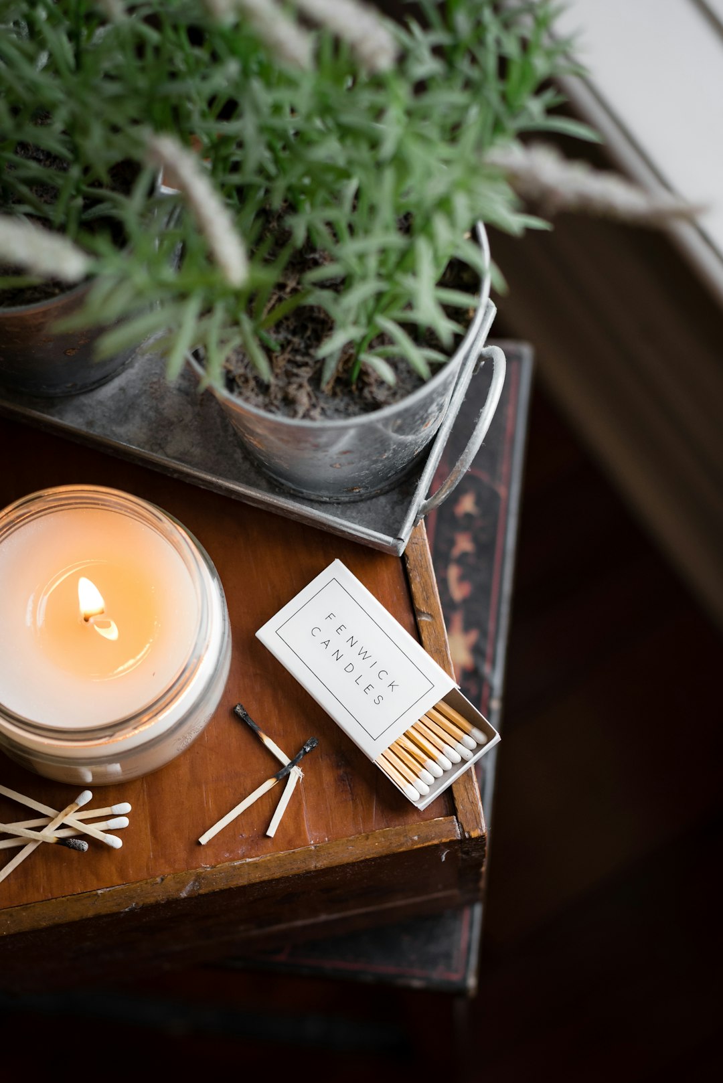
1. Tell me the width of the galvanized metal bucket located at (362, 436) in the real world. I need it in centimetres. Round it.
8
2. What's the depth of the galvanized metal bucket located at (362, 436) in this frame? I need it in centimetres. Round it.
46
